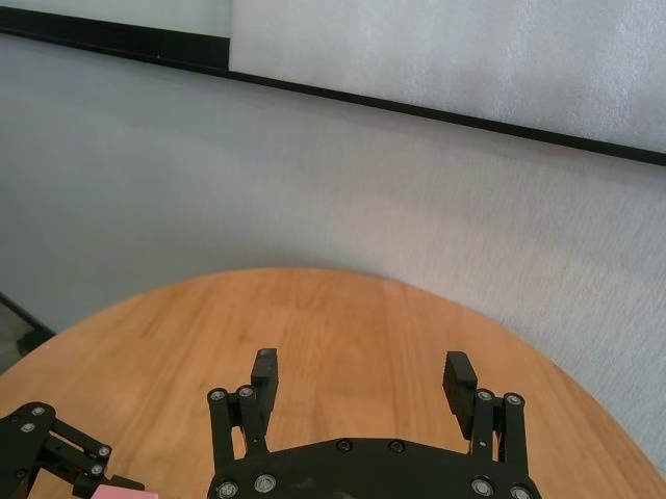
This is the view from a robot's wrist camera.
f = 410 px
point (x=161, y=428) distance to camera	34.2 cm
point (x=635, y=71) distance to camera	37.6 cm
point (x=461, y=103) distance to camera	46.4 cm
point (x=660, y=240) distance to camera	42.7 cm
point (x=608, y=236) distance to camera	45.1 cm
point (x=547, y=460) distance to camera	35.7 cm
